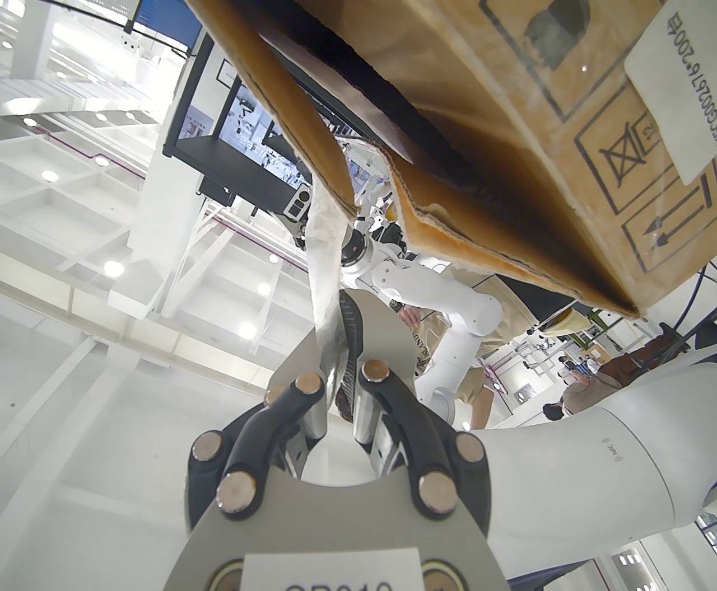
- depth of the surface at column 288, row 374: 0.092 m.
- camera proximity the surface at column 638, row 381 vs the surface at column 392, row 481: The surface at column 392, row 481.
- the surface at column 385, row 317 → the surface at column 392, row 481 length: 0.054 m.
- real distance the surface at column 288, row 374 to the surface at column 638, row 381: 0.671 m.
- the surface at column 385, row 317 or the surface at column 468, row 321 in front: The surface at column 385, row 317.
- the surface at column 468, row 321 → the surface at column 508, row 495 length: 0.316 m.
